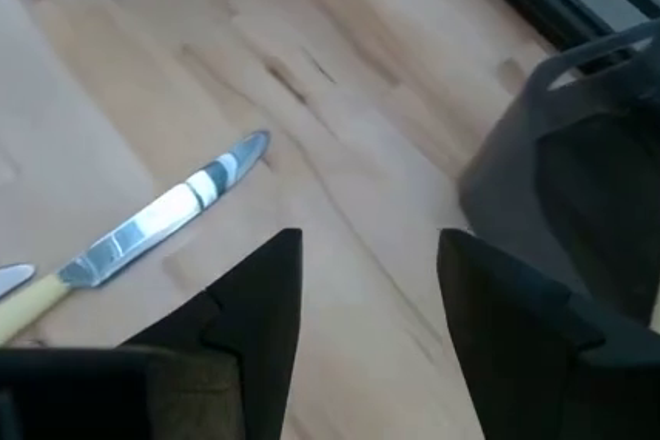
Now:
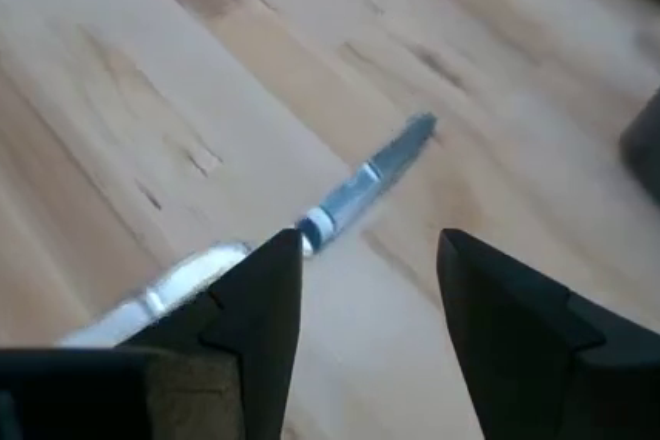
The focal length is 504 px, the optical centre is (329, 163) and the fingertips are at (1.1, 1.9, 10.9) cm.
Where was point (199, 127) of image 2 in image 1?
out of view
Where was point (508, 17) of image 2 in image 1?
[372, 31]
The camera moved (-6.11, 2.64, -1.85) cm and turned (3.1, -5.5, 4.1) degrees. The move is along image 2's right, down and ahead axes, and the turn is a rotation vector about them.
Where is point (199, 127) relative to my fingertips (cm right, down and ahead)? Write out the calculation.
Match in image 1: out of view, so can't triangulate
Estimated depth ≈ 25.7 cm
Right of the camera = (x - centre x) * depth / focal length = (199 - 329) * 25.7 / 504 = -6.6 cm
Down from the camera = (y - centre y) * depth / focal length = (127 - 163) * 25.7 / 504 = -1.8 cm
From the fingertips = (right, down, depth) - fingertips = (-6.6, -1.8, 25.7) - (1.1, 1.9, 10.9) = (-7.7, -3.7, 14.8) cm
Between the fingers? no
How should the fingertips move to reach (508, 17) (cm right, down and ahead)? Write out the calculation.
Match in image 1: (372, 31)
Lens distortion: small
With the camera's turn undone = (372, 31) rotated by (-3.1, 5.5, -4.1) degrees = (412, 54)
Parallax in x = 412 - 508 = -96 px
Pixels from centre = 412 - 329 = 83 px
Depth = (focal length * move right - pixels from centre * move ahead) / parallax = (504 * (-6.11) - 83 * (-1.85)) / (-96) = (-3079.44 - (-153.55)) / (-96) = -2925.89 / (-96) = 30.5 cm
Right of the camera = (x - centre x) * depth / focal length = (508 - 329) * 30.5 / 504 = 10.8 cm
Down from the camera = (y - centre y) * depth / focal length = (17 - 163) * 30.5 / 504 = -8.8 cm
From the fingertips = (right, down, depth) - fingertips = (10.8, -8.8, 30.5) - (1.1, 1.9, 10.9) = (9.7, -10.7, 19.6) cm
Between the fingers? no
